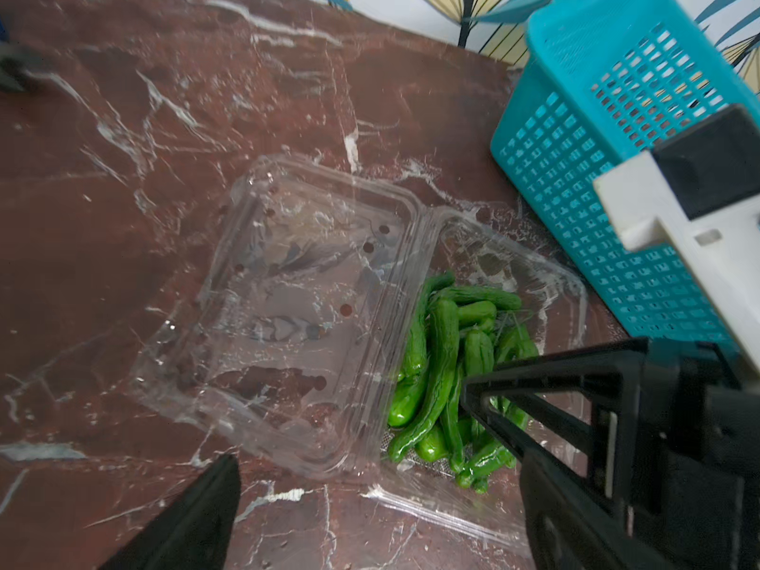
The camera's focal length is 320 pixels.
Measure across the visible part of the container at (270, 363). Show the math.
Actual size ≈ 21.1 cm
Opposite edges: (323, 479), (422, 204)
Size in pixels = √((422 - 323)² + (479 - 204)²) = 292 px
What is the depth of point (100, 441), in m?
0.171
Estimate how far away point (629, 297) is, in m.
0.288
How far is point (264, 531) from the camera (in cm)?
18.2
